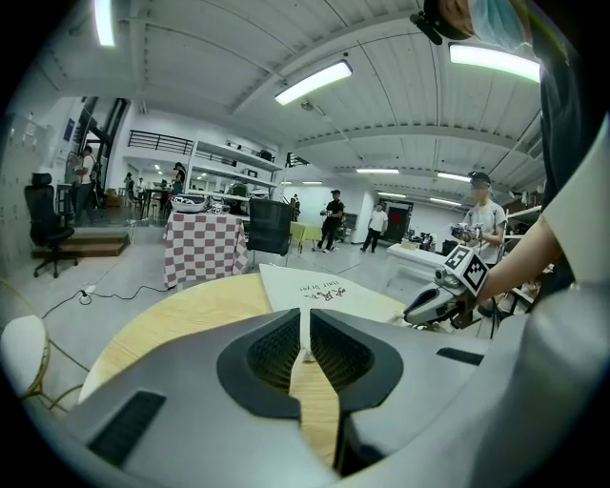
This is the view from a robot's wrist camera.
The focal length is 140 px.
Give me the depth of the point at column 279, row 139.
130.9 in.
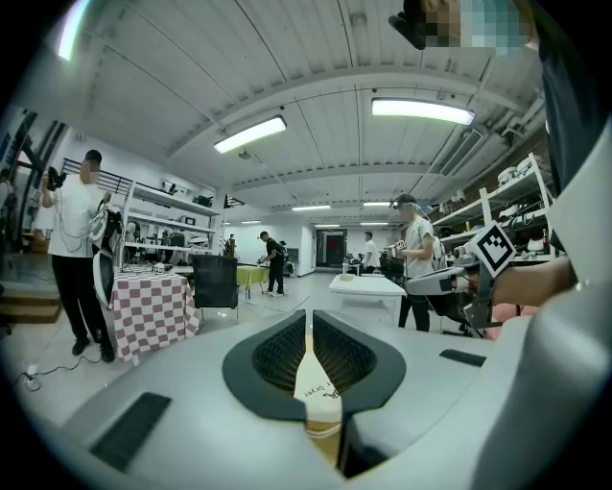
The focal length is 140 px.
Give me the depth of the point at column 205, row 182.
118.1 in.
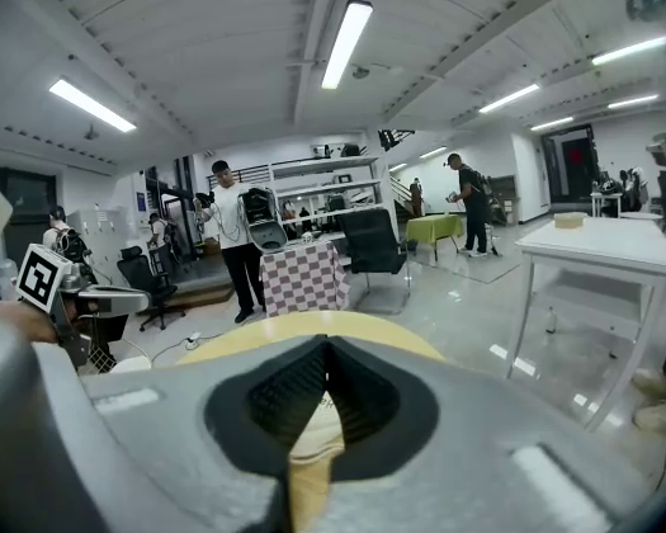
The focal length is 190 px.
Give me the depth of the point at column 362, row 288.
98.5 in.
